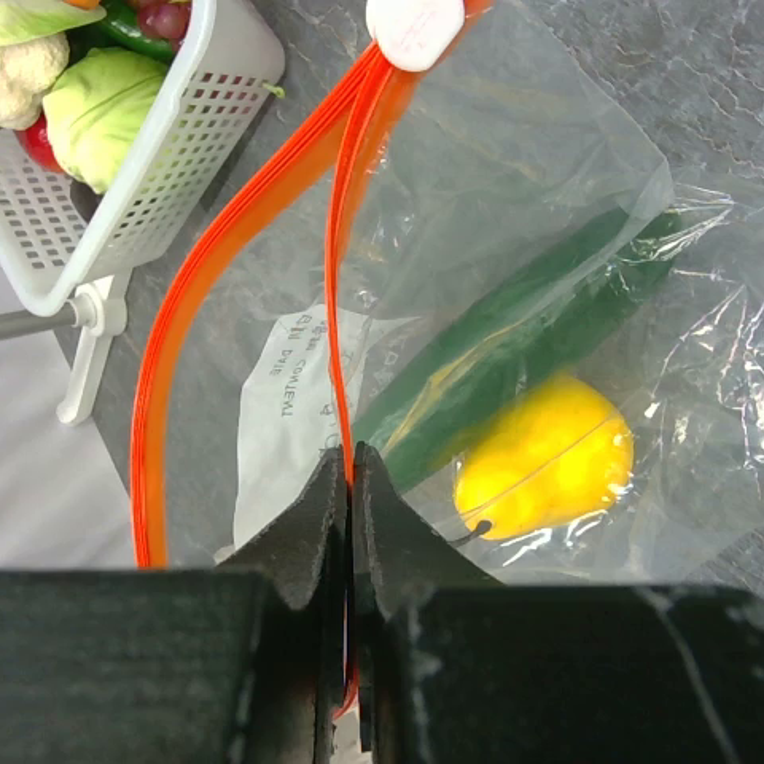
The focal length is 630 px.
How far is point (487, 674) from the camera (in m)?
0.032
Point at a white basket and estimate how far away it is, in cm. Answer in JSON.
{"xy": [210, 99], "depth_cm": 35.0}
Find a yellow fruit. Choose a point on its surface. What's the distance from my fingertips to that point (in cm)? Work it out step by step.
Where the fingertips would meet: pixel (352, 462), depth ≈ 14.9 cm
Yellow fruit: pixel (553, 460), depth ≈ 24.6 cm
Forward = object depth - fingertip depth = 24.6 - 14.9 = 9.7 cm
Right of the fingertips ≈ 7.8 cm
Down from the fingertips ≈ 1.2 cm
Distance = √(forward² + right² + down²) = √(9.7² + 7.8² + 1.2²) = 12.5 cm
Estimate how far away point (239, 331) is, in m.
0.500
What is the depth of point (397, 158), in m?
0.359
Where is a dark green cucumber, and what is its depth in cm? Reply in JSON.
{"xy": [538, 322], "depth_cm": 24.1}
